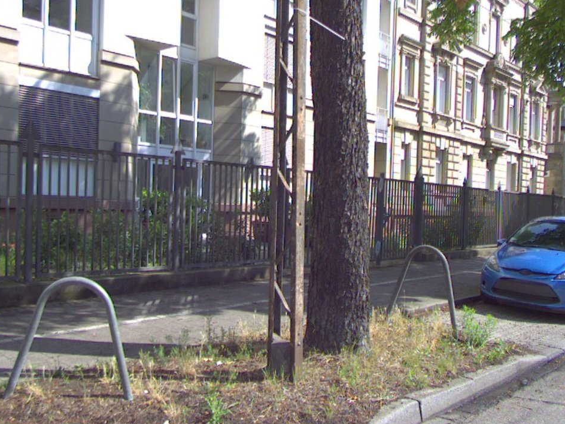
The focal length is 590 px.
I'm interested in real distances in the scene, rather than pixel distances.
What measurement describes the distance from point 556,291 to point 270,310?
4297 millimetres

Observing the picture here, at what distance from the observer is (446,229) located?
54.9ft

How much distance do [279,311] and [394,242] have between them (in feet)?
34.6

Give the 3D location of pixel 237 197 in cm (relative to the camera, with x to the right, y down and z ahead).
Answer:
(-145, -44, 1859)

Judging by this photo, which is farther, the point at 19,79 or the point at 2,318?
the point at 19,79

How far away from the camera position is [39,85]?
13414mm

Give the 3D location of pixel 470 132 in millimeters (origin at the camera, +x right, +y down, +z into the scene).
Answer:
(9445, -3848, 31246)

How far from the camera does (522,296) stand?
9148 mm

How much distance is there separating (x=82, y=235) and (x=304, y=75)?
4.96 m

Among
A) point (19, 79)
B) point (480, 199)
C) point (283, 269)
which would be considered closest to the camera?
point (283, 269)

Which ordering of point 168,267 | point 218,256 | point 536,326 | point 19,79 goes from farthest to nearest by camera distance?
point 19,79 → point 218,256 → point 168,267 → point 536,326

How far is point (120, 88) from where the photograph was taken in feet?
49.6

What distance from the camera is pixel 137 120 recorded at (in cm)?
1781

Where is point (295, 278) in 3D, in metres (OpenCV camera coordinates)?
(0.10, 0.50, 4.62)

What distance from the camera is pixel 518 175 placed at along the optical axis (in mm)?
36678

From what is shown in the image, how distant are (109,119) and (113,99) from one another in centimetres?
52

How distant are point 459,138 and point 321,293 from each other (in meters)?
26.2

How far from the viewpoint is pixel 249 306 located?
7748 mm

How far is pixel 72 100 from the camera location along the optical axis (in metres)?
15.6

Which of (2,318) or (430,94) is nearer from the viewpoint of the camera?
(2,318)

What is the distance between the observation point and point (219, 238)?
10.1m

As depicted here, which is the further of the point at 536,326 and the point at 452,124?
the point at 452,124

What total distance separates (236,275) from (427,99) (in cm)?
1960
